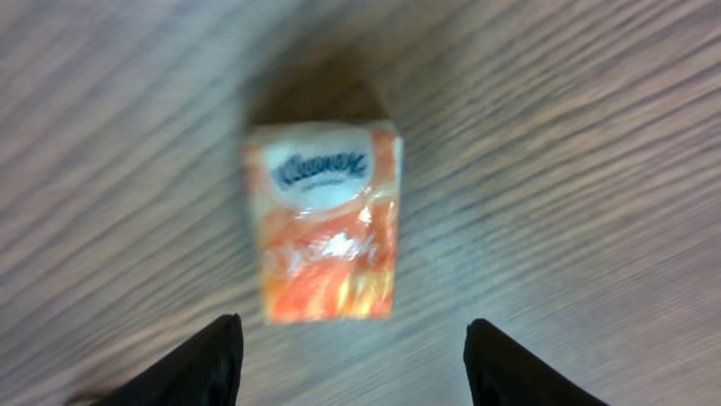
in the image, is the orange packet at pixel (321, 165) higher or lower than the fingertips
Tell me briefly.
In the image, the orange packet at pixel (321, 165) appears higher than the fingertips.
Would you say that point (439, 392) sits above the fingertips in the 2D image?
No.
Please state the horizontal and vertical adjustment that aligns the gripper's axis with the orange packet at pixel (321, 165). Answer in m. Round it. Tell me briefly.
You'd move 0.01 metres left and 0.03 metres up.
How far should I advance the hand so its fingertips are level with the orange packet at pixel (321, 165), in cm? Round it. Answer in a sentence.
For the fingertips to be even with the orange packet at pixel (321, 165), the arm must advance 4 centimetres.
